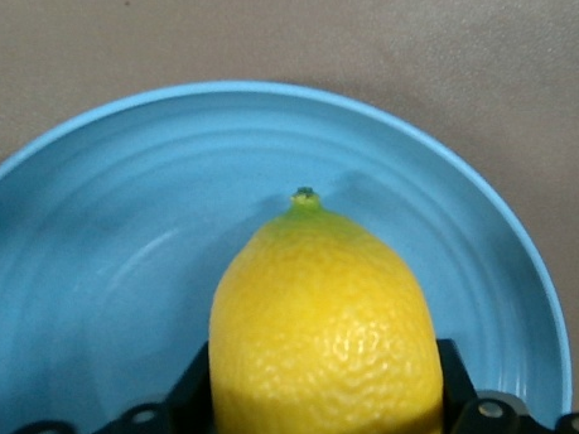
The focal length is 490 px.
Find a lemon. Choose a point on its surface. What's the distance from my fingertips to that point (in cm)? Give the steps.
Where the fingertips would meet: pixel (330, 356), depth ≈ 16.4 cm
Lemon: pixel (326, 328), depth ≈ 10.8 cm
Ahead = object depth - fingertip depth = 10.8 - 16.4 = -5.6 cm
Right of the fingertips ≈ 0.3 cm
Down from the fingertips ≈ -2.6 cm
Distance = sqrt(ahead^2 + right^2 + down^2) = sqrt((-5.6)^2 + 0.3^2 + (-2.6)^2) = 6.2 cm
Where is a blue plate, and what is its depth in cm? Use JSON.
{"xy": [83, 252], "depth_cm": 14.7}
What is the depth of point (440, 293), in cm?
16.1
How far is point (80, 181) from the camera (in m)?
0.14
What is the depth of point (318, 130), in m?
0.15
